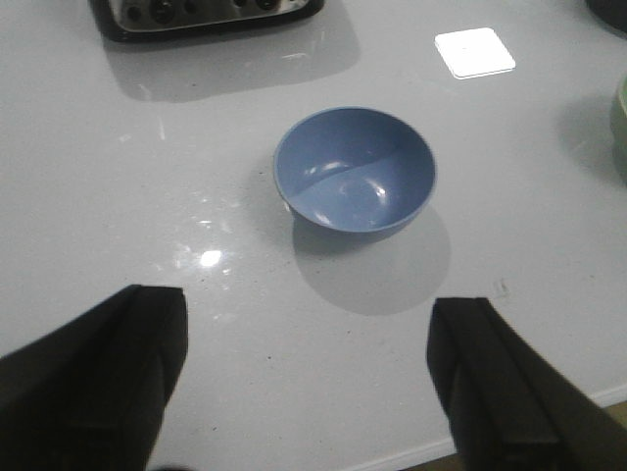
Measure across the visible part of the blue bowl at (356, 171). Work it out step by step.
Actual size ≈ 13.3 cm
Opposite edges: (274, 171), (435, 171)
Size in the image = 435 − 274 = 161 px
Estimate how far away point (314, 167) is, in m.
0.447
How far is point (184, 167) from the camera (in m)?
0.465
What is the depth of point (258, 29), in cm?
59.0
